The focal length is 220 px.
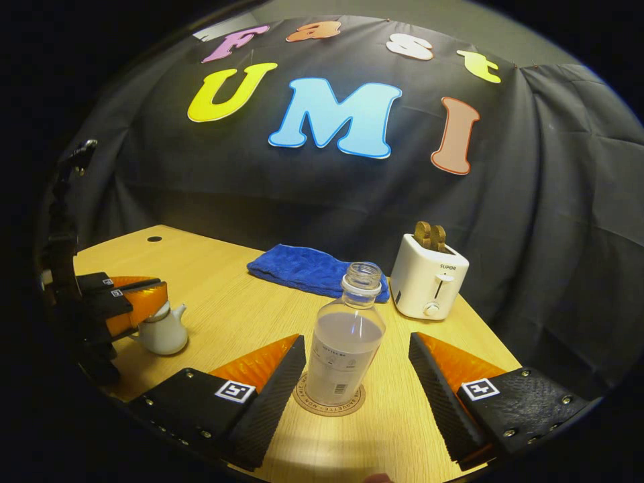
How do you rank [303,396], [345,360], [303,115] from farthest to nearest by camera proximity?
[303,115] > [303,396] > [345,360]

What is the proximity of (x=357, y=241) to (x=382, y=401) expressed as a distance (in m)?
0.454

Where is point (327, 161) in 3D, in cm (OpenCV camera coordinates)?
(0.9, -24.3, 53.6)

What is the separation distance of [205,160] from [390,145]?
585mm

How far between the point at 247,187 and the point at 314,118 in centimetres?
29.4

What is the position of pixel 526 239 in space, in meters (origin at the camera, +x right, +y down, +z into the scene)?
(0.678, -0.017, 0.467)

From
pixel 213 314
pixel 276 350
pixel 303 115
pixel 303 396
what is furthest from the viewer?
pixel 303 115

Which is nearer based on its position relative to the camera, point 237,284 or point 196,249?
point 237,284

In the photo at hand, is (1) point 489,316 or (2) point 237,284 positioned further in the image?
(1) point 489,316

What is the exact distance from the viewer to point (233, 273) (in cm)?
47.7

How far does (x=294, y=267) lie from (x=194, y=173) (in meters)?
0.511

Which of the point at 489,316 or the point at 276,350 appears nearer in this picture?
the point at 276,350

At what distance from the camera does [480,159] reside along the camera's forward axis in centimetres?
47.3

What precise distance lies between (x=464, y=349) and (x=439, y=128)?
2.114 ft

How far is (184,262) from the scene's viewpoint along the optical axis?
0.471 m

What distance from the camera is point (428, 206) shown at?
53.0cm

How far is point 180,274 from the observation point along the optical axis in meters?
0.419

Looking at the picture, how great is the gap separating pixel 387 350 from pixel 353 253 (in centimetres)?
33.9

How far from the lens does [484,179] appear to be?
484 millimetres

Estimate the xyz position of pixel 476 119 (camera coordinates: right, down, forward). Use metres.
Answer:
(0.469, -0.463, 0.439)

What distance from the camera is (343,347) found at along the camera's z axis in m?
0.139

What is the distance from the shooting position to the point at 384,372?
0.804ft

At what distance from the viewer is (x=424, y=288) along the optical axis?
35.7cm
